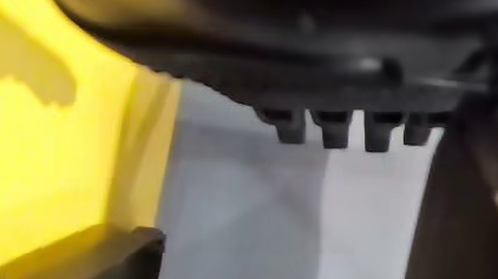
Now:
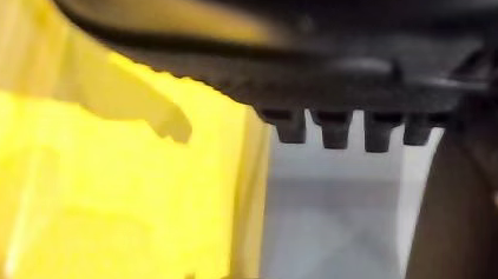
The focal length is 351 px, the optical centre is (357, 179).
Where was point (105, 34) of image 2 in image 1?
on the gripper
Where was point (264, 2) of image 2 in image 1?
on the gripper
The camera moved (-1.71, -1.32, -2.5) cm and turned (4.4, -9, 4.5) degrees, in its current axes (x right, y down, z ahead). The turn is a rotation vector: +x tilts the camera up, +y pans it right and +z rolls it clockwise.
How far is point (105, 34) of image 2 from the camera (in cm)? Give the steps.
Match in image 1: it moves with the camera, so can't triangulate
Depth ≈ 5.1 cm
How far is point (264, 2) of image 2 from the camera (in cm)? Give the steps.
Match in image 1: it moves with the camera, so can't triangulate
Depth ≈ 4.4 cm
